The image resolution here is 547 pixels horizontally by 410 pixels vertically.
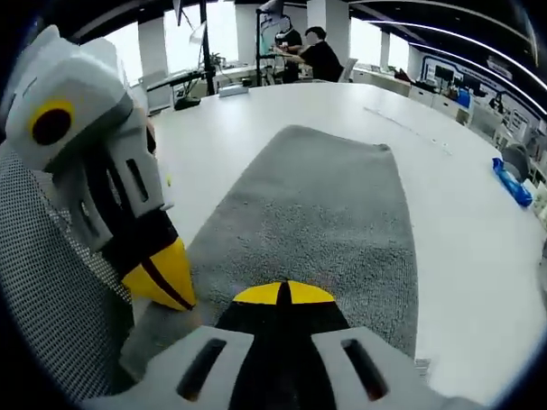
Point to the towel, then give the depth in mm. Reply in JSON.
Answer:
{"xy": [322, 222], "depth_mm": 162}

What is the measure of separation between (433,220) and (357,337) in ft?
0.622

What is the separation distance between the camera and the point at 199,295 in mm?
122

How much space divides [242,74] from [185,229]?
2260mm

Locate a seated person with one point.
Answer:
[318, 54]

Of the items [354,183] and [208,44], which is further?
[208,44]

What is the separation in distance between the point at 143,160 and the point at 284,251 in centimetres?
11.8

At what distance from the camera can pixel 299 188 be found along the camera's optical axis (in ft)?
0.641

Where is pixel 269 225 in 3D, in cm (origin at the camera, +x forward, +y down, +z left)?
(16.3, 1.8, 0.3)

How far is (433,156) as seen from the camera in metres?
0.264

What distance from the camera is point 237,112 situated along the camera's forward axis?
0.439 metres

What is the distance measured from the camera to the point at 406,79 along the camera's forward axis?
2.224 metres

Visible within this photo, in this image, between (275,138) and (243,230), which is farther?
(275,138)

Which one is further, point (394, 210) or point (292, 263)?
point (394, 210)

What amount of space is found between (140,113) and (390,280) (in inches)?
8.10

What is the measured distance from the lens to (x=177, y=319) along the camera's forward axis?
0.359ft

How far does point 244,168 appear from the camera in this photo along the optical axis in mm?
245

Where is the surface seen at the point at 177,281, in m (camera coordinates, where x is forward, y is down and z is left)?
(0.103, 0.049, 0.061)

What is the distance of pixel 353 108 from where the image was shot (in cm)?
44.8
